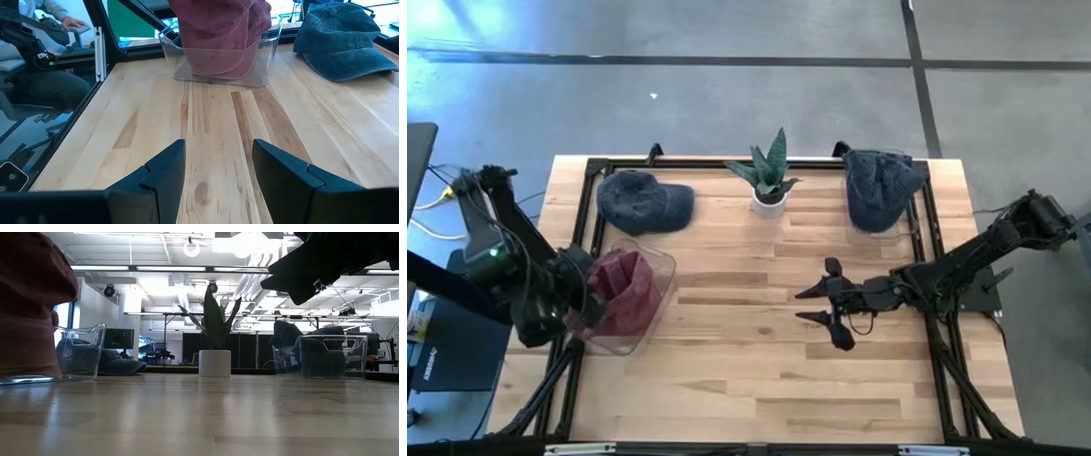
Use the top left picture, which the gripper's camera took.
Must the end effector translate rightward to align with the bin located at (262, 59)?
Yes.
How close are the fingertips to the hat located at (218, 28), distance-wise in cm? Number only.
32.5
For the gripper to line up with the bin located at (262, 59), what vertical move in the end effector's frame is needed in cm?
1.0 up
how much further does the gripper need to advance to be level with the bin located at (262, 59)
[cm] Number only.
35.3
